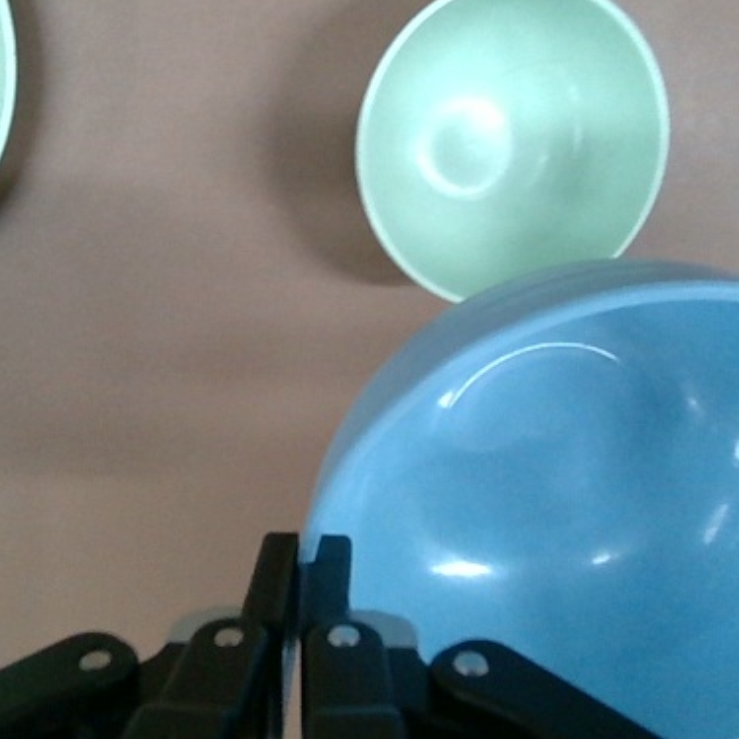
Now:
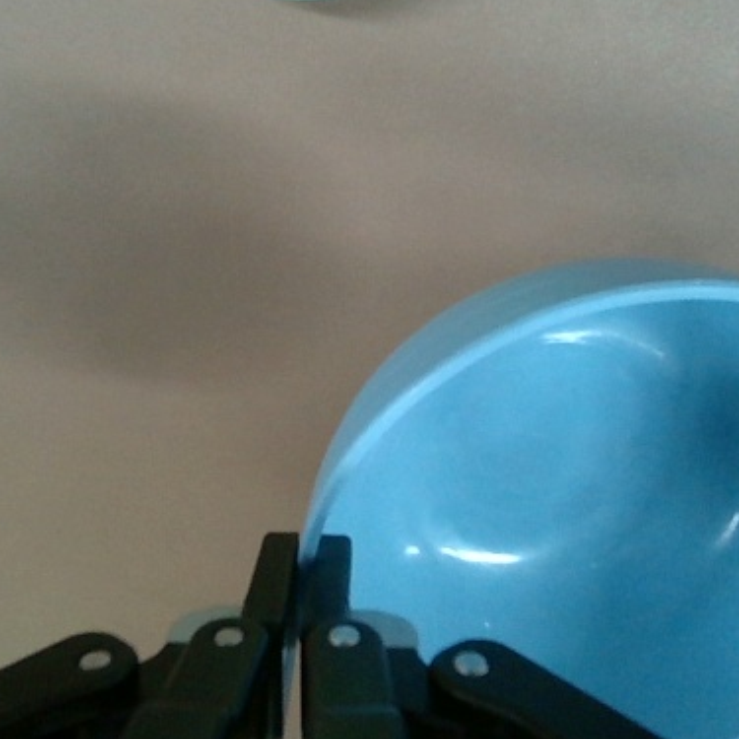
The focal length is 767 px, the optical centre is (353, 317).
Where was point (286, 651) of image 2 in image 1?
on the gripper
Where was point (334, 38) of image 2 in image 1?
hidden
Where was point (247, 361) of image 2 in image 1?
hidden
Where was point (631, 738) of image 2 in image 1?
on the gripper
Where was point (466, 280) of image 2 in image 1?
hidden
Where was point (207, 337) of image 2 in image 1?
hidden
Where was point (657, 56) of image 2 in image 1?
out of view
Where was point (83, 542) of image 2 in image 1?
out of view
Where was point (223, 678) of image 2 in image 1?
on the gripper
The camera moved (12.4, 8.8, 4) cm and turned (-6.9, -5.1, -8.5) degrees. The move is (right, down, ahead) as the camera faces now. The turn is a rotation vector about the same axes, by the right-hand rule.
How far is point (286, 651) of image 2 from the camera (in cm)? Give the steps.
In image 1: it moves with the camera, so can't triangulate
Estimated depth ≈ 13.6 cm
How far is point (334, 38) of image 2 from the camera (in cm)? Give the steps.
In image 1: hidden, so can't triangulate
Estimated depth ≈ 33.9 cm
